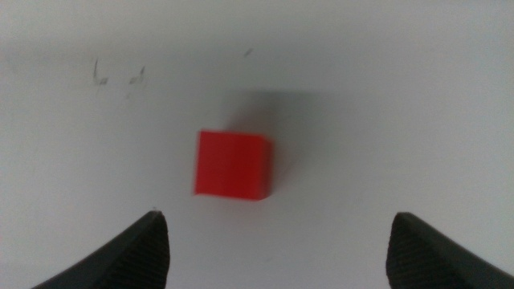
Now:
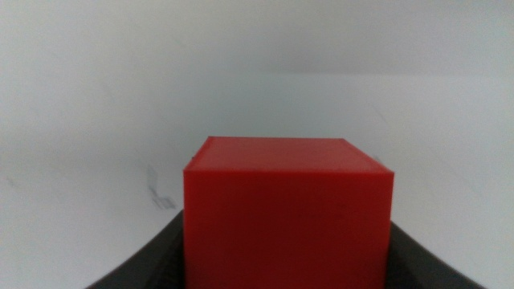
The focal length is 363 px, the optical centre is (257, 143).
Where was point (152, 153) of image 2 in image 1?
[108, 46]
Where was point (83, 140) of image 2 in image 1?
[67, 38]
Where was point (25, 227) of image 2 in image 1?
[31, 98]
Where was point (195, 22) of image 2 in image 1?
out of view
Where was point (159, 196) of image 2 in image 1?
[111, 76]
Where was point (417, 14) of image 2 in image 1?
out of view
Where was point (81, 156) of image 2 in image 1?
[66, 49]
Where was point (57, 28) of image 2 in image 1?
out of view
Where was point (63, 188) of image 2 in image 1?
[54, 70]
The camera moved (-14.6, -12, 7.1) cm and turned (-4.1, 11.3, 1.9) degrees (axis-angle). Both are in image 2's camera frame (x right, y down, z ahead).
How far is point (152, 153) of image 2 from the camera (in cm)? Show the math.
Match in image 1: (108, 46)
Lens distortion: small
Without the rotation = (108, 46) rotated by (4.1, -11.3, -1.9) degrees = (7, 12)
Parallax in x = 7 - 152 = -145 px
Pixels from centre = 7 - 257 = -250 px
Depth = (focal length * move right - pixels from centre * move ahead) / parallax = (363 * (-14.6) - (-250) * 7.1) / (-145) = (-5299.8 - (-1775)) / (-145) = -3524.8 / (-145) = 24.3 cm
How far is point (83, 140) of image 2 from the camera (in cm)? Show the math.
Match in image 1: (67, 38)
Lens distortion: small
Without the rotation = (67, 38) rotated by (4.1, -11.3, -1.9) degrees = (-48, 1)
Parallax in y = 1 - 140 = -139 px
Pixels from centre = 1 - 143 = -142 px
Depth = (focal length * move down - pixels from centre * move ahead) / parallax = (363 * (-12) - (-142) * 7.1) / (-139) = (-4356 - (-1008.2)) / (-139) = -3347.8 / (-139) = 24.1 cm
